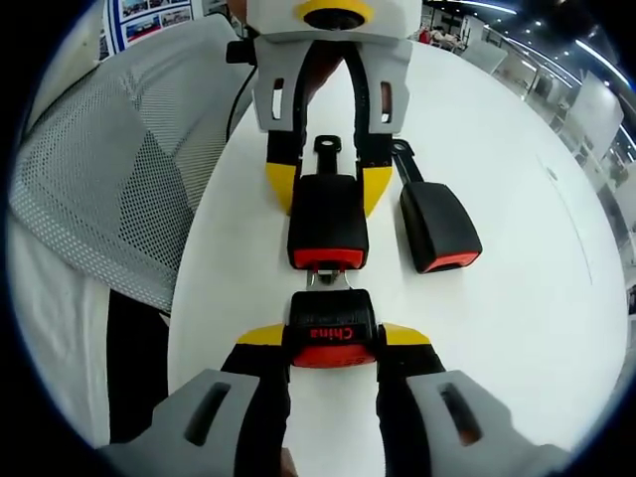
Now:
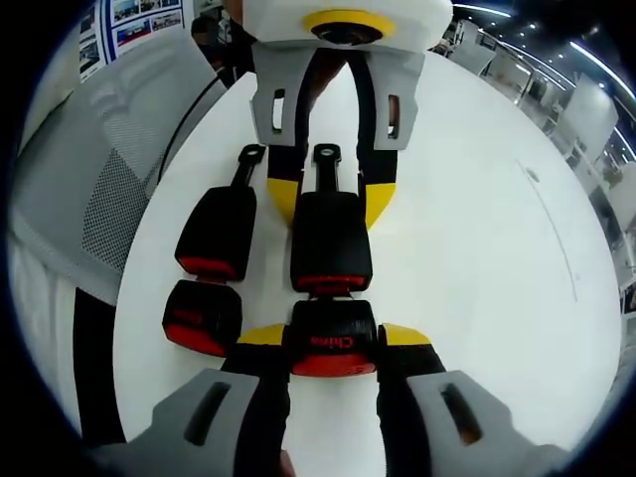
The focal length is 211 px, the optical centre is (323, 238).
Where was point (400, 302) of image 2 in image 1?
[478, 278]
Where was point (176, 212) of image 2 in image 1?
[250, 196]
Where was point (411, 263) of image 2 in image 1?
hidden
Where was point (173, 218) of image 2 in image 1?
[248, 202]
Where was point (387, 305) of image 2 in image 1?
[470, 280]
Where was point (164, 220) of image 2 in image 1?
[235, 204]
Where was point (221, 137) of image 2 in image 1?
hidden
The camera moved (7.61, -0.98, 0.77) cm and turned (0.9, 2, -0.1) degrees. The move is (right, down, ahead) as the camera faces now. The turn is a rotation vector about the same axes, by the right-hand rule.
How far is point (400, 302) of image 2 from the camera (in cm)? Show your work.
Match in image 1: (478, 278)
Lens distortion: too large to triangulate
Depth ~ 14.6 cm
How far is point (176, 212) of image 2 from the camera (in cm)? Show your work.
Match in image 1: (250, 196)
Lens distortion: too large to triangulate
Depth ~ 17.7 cm
